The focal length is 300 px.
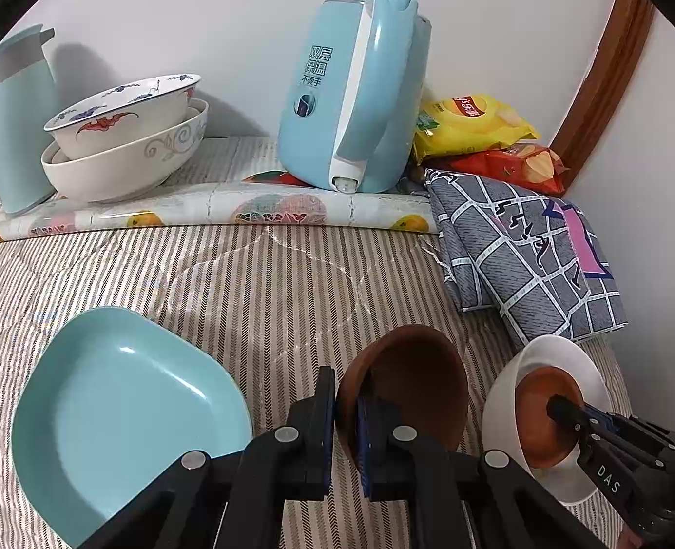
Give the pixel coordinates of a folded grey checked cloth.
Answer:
(527, 248)

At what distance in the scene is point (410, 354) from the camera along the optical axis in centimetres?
12.6

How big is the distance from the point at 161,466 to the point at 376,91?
0.264 metres

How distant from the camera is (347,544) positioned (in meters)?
0.118

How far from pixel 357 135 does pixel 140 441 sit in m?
0.248

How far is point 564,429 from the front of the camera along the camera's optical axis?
0.467ft

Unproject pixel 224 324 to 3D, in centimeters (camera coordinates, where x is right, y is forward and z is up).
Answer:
(-7.8, 19.4, -3.3)

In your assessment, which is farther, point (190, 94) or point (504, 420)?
point (190, 94)

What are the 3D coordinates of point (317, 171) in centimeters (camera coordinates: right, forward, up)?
(-1.9, 27.7, 9.9)

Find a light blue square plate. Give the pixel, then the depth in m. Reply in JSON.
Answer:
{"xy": [117, 414], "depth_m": 0.127}

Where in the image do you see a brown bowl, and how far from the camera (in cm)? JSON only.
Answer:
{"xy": [410, 380], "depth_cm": 12.9}

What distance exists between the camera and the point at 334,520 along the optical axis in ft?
0.418

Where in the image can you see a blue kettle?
(357, 92)

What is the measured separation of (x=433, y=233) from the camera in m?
0.284

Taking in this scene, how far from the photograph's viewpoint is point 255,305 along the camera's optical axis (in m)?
0.208

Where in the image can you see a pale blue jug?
(10,121)

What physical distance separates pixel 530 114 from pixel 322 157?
0.411 m

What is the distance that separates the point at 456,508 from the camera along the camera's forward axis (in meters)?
0.044

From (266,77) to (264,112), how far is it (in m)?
0.052

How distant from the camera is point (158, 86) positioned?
0.270m

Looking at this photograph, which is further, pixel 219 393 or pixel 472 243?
pixel 472 243

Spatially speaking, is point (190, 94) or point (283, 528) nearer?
point (283, 528)
